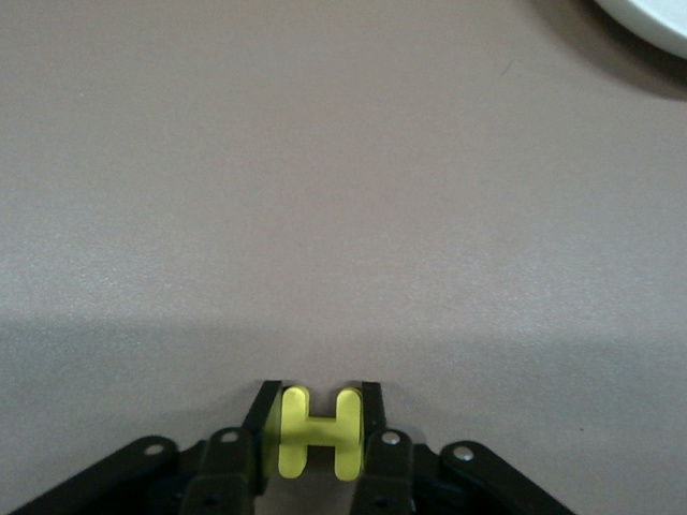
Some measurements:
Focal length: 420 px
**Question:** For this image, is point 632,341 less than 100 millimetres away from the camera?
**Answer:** no

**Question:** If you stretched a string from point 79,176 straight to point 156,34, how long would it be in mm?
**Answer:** 70 millimetres

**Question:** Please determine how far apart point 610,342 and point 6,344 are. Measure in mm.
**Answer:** 238 millimetres

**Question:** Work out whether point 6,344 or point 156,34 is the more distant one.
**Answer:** point 156,34

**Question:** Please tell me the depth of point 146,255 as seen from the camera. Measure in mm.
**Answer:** 164 millimetres

